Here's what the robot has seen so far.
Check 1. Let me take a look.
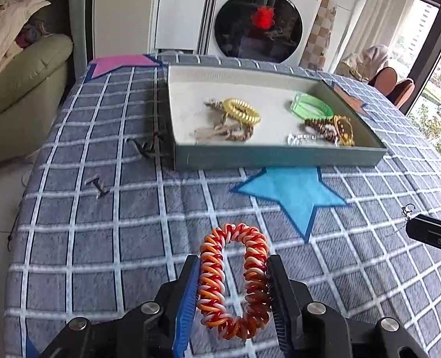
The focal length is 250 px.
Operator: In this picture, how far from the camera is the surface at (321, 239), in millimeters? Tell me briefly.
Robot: The camera is 214 mm from the surface at (321, 239).
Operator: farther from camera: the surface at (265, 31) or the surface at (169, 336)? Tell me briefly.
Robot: The surface at (265, 31) is further.
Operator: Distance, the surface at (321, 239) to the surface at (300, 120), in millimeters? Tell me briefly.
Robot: That's roughly 204 mm.
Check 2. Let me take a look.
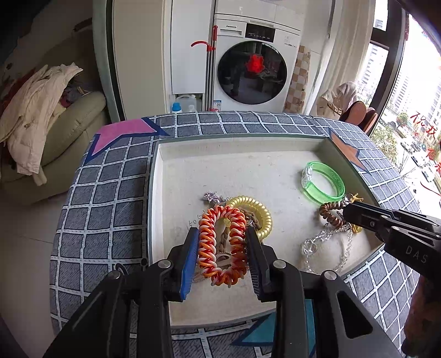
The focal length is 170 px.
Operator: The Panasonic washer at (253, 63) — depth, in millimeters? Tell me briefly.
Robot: Looks like 888 mm.
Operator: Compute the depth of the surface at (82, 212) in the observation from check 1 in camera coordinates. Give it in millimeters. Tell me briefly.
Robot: That's 198 mm.
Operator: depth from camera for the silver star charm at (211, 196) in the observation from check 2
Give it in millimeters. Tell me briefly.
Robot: About 193 mm.
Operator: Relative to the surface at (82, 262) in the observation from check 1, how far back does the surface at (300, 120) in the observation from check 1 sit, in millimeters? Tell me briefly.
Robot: Approximately 185 mm.
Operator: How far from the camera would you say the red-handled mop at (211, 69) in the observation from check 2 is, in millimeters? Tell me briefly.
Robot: 775 mm, roughly.
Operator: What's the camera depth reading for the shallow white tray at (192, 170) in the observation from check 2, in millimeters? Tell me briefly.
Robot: Roughly 221 mm.
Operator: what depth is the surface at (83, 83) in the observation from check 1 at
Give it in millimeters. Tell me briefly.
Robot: That's 354 mm.
